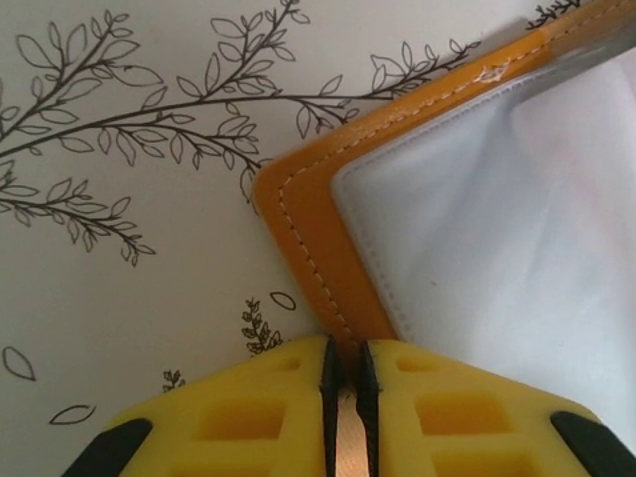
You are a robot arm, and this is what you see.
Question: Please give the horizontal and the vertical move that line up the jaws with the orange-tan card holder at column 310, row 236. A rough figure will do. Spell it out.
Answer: Seven millimetres left, twenty-three millimetres up.

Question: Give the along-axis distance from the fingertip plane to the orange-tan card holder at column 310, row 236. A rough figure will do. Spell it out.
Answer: Five millimetres.

